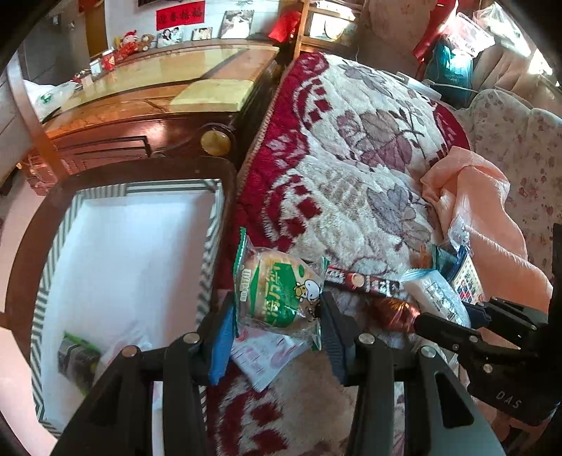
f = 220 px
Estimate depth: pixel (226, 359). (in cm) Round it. Roughly 8 cm
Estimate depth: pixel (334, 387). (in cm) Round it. Roughly 17 cm
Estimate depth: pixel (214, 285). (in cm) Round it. Roughly 22 cm
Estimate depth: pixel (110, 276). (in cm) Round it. Roughly 18 cm
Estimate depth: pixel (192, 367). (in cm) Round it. Roughly 6 cm
